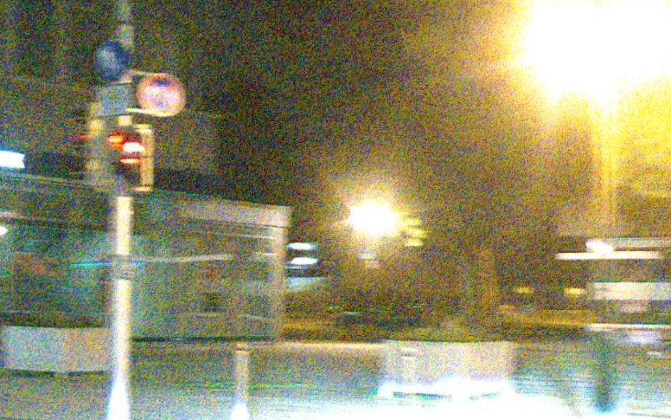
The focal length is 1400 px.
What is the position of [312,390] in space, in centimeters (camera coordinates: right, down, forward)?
(-32, 236, 1930)

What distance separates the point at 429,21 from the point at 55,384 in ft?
54.0

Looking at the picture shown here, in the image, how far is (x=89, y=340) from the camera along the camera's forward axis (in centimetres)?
2206

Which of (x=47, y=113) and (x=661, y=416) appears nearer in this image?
(x=661, y=416)

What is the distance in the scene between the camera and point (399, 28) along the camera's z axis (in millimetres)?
39998

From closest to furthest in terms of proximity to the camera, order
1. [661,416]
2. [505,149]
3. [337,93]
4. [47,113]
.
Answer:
[661,416] → [47,113] → [337,93] → [505,149]

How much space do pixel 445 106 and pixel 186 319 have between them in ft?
27.2

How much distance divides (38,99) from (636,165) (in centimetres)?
1643

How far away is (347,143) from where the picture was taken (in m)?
36.3

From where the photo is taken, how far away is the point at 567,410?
1618 centimetres

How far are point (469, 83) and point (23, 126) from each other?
13.3 m

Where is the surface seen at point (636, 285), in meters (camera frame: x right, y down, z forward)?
(9.10, 2.15, 41.58)

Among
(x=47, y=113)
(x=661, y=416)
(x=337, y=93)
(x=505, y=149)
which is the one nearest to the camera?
(x=661, y=416)

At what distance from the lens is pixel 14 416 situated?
49.8 feet

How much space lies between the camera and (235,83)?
230 ft

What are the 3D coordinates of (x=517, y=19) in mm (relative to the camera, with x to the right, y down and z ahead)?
(4501, -4503, 34726)

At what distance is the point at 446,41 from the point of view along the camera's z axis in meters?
34.2

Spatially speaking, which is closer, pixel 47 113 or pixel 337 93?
pixel 47 113

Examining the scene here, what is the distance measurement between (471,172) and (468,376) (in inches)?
749

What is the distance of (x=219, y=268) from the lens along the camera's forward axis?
35558mm

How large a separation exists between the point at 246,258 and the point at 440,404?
2006 cm

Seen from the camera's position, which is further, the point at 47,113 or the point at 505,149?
the point at 505,149

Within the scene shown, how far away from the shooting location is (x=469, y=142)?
114ft
